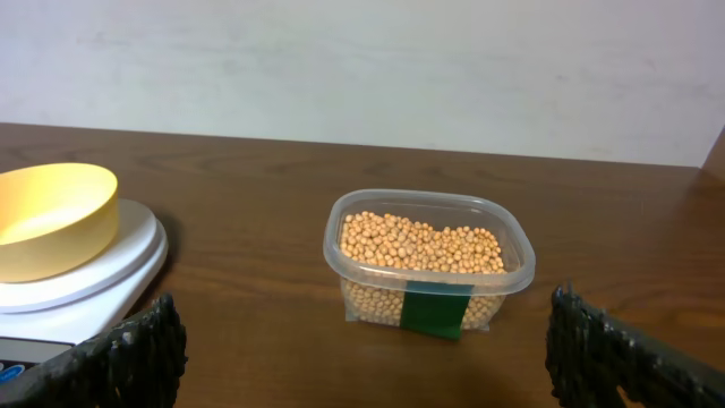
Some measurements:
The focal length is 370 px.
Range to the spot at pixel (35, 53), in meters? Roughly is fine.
0.56 meters
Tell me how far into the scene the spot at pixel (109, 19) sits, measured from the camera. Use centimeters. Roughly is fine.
53 centimeters
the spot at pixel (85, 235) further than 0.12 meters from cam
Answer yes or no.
Yes
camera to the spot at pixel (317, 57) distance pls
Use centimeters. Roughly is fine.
55 centimeters
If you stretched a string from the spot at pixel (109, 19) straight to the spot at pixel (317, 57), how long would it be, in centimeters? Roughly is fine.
31 centimeters
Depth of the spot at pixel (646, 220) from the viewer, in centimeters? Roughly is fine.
44 centimeters
